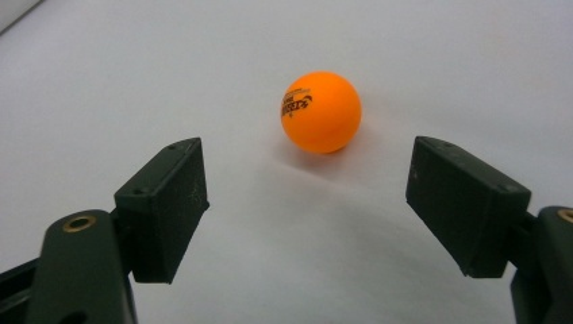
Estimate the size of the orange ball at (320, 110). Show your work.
True size ~ 3.7 cm
Opposite edges: (320, 72), (320, 151)
Apparent size = 151 - 72 = 79 px
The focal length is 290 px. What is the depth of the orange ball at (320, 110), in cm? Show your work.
Depth = focal length * true size / apparent size = 290 * 3.7 / 79 = 13.6 cm
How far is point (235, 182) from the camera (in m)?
0.16
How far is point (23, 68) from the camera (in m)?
0.27
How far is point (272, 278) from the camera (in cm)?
13.1
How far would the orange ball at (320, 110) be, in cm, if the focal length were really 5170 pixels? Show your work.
Depth = focal length * true size / apparent size = 5170 * 3.7 / 79 = 242.1 cm
